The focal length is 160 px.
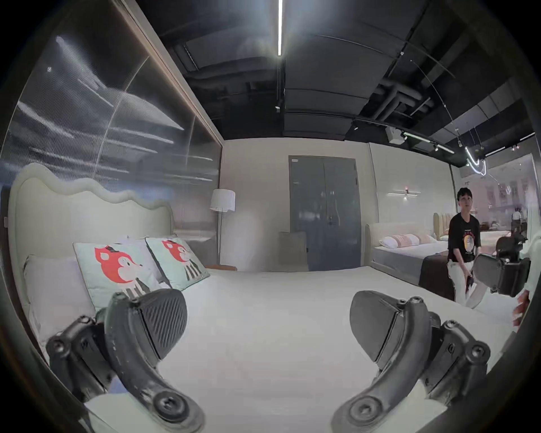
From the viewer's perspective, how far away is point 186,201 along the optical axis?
1880 millimetres

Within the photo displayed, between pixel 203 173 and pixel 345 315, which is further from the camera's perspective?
pixel 203 173

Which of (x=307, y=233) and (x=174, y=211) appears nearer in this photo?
(x=174, y=211)

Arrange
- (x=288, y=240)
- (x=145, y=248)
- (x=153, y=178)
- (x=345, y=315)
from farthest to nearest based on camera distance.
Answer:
(x=288, y=240)
(x=153, y=178)
(x=145, y=248)
(x=345, y=315)

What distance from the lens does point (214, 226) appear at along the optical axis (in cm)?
273.8

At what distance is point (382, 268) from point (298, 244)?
161.5 cm

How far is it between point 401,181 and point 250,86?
392.0 cm

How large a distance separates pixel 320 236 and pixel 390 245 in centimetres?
131.0

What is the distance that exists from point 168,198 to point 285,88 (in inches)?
80.90

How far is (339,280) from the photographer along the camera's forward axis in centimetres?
102.1

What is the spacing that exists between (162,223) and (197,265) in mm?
612

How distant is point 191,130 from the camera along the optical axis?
188.1 centimetres

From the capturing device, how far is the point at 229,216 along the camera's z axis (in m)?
2.99

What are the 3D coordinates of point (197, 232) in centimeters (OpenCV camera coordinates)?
(-104.2, 23.2, 210.8)

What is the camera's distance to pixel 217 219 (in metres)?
2.92

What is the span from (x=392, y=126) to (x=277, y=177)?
2.57m

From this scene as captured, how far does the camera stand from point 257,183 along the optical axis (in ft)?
9.93

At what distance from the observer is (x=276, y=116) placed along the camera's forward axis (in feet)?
10.31

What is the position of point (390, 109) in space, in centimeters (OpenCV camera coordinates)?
(262.5, -235.3, 233.8)

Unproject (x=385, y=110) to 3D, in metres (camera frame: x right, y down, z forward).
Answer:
(2.602, -2.403, 2.511)

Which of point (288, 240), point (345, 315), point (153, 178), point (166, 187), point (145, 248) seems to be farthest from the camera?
point (288, 240)

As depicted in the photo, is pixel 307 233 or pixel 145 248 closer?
pixel 145 248

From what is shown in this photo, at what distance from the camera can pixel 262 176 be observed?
303.3 centimetres
